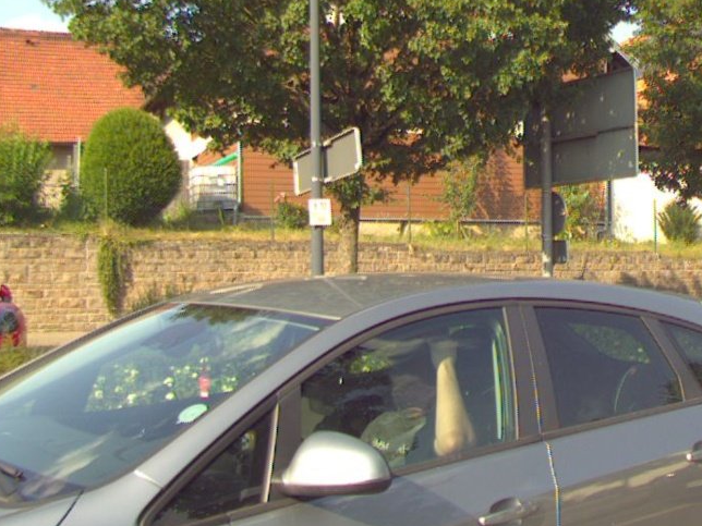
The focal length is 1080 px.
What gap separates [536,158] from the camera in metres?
15.7

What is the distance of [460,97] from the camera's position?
1267 cm

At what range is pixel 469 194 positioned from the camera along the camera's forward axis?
2663 cm

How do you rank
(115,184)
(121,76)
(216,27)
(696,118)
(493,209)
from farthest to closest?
(493,209), (115,184), (696,118), (121,76), (216,27)

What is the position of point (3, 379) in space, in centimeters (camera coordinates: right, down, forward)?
(-112, 37, 366)

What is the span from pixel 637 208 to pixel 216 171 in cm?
1172

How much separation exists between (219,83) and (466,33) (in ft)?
13.0

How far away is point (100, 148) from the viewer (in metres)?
22.9

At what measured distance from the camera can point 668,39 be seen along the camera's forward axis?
17797 millimetres

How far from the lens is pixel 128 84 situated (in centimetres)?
1434

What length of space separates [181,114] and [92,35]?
5.37 feet

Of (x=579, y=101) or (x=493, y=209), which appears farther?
(x=493, y=209)

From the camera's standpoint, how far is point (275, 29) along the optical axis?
13.1m

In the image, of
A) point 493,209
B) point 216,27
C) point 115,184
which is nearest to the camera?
point 216,27

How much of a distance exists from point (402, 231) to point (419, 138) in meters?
13.0

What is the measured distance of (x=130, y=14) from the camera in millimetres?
12671

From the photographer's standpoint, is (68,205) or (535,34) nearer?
(535,34)

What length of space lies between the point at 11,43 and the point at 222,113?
32784 mm

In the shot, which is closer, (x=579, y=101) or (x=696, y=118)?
(x=579, y=101)

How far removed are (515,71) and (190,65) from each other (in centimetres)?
404

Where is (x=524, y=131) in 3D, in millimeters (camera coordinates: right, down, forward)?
(2499, -1810, 15247)

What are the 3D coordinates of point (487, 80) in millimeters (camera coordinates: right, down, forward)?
(1581, -2009, 12238)

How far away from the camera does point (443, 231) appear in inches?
1050
